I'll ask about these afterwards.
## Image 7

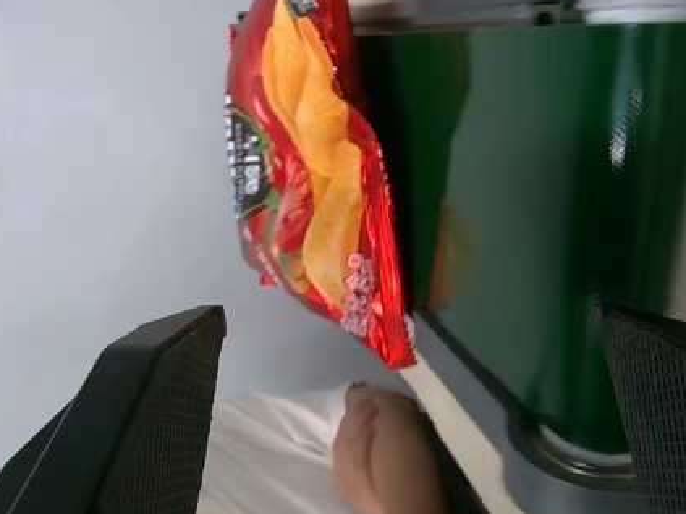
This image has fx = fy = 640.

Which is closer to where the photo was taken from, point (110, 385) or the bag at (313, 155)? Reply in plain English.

Closer: point (110, 385)

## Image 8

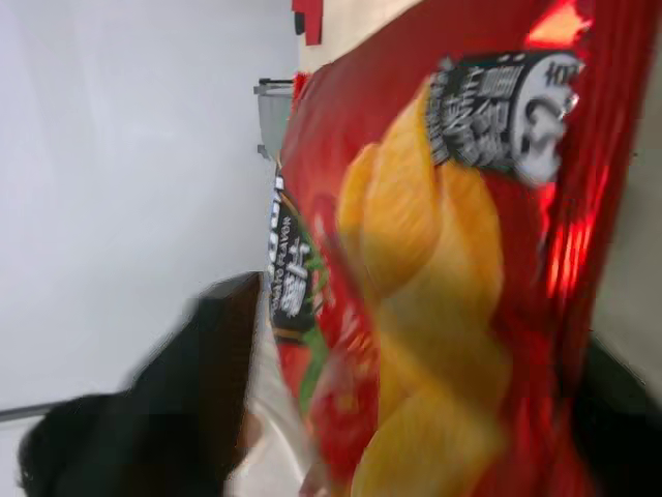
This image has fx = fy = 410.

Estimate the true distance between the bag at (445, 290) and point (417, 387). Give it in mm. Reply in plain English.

Around 19 millimeters.

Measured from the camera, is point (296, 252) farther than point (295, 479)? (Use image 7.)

nope

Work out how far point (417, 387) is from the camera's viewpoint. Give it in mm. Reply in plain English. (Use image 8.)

Point (417, 387) sits about 76 millimeters away.

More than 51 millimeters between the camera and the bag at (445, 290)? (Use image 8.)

yep

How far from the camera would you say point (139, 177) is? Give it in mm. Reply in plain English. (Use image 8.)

Point (139, 177) sits about 824 millimeters away.

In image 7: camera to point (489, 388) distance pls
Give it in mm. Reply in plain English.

159 millimeters from the camera.

